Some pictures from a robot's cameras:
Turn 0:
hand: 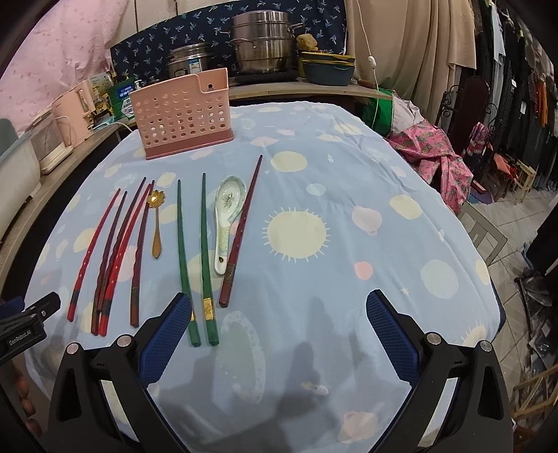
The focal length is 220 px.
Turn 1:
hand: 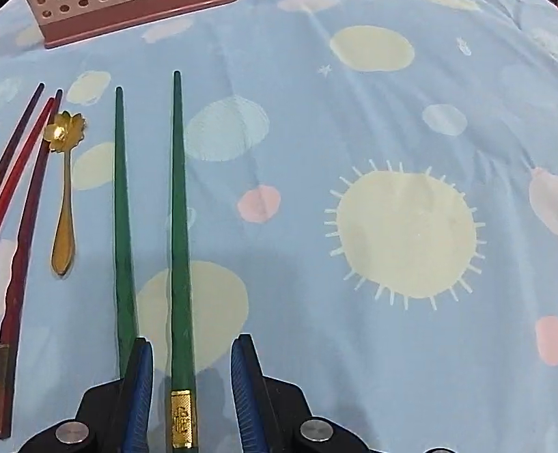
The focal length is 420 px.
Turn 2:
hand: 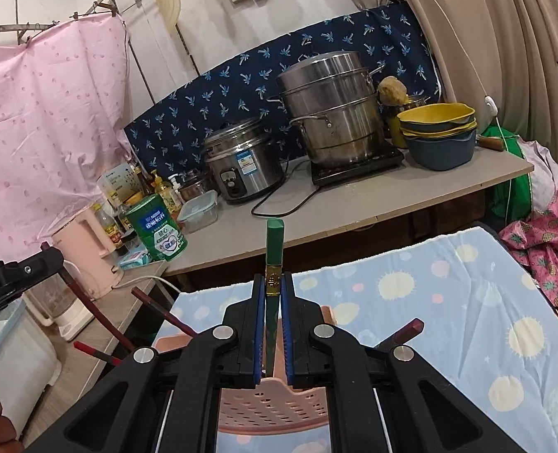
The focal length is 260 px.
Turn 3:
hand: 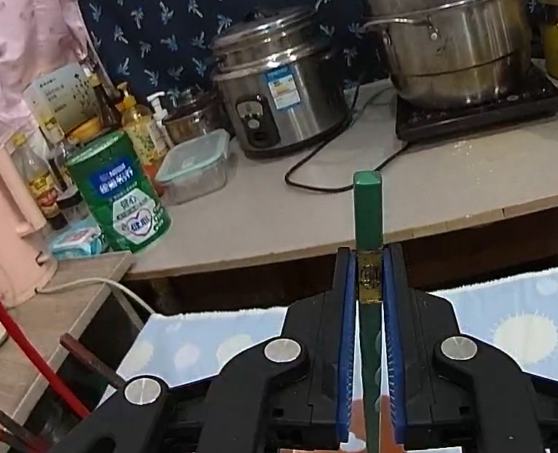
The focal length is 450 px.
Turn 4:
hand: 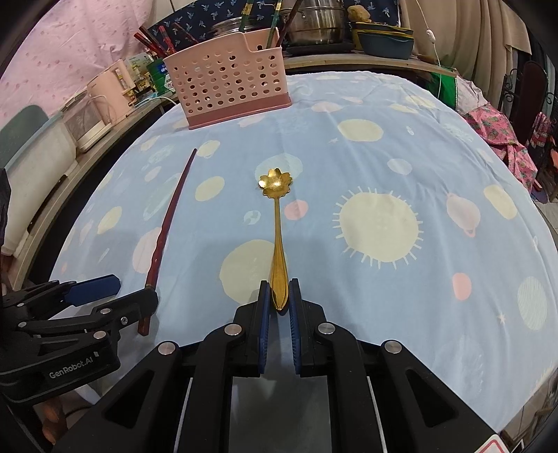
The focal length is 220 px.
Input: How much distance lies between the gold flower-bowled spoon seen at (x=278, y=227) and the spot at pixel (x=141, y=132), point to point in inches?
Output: I'd say 28.3 inches.
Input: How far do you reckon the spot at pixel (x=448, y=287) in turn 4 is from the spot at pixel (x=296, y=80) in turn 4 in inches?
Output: It's about 20.1 inches.
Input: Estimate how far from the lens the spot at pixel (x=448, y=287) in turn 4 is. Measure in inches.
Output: I'd say 4.1 inches.
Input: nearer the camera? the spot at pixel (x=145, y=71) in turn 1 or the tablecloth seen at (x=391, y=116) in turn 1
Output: the tablecloth seen at (x=391, y=116) in turn 1
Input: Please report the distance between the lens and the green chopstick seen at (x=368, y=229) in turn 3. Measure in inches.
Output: It's about 4.3 inches away.
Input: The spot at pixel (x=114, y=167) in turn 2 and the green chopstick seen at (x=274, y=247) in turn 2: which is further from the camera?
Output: I think the spot at pixel (x=114, y=167) in turn 2.
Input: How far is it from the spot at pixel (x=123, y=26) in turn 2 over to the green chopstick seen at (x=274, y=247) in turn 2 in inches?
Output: They're about 59.5 inches apart.
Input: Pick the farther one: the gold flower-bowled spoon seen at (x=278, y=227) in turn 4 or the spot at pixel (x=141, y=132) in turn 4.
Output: That's the spot at pixel (x=141, y=132) in turn 4.
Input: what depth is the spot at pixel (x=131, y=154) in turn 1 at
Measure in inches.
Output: The spot at pixel (x=131, y=154) in turn 1 sits about 8.4 inches away.
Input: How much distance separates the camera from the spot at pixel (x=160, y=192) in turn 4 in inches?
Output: The spot at pixel (x=160, y=192) in turn 4 sits about 8.9 inches away.
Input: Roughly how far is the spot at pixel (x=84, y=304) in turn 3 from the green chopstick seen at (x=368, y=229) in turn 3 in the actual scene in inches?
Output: About 24.3 inches.
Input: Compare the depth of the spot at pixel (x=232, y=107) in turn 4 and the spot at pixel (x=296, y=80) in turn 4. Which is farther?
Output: The spot at pixel (x=296, y=80) in turn 4, by depth.
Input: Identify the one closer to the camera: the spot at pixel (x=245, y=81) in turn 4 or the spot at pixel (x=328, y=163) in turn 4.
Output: I'd say the spot at pixel (x=328, y=163) in turn 4.
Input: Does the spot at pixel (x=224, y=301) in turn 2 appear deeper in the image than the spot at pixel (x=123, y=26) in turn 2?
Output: No
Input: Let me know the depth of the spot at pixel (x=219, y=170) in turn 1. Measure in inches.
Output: 7.8 inches, roughly.
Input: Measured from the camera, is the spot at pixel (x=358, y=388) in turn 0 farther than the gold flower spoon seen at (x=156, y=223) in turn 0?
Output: No
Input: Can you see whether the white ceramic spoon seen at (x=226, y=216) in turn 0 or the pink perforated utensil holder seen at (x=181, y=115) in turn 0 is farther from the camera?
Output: the pink perforated utensil holder
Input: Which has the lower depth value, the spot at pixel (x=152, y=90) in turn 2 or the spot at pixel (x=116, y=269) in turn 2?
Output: It looks like the spot at pixel (x=116, y=269) in turn 2 is nearer.
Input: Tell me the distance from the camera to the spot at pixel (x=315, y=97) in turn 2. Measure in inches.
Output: It's 24.6 inches away.
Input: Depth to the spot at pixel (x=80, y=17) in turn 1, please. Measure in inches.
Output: It's about 12.2 inches away.
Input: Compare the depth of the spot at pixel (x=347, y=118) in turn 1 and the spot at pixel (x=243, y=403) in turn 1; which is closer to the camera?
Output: I'd say the spot at pixel (x=243, y=403) in turn 1.
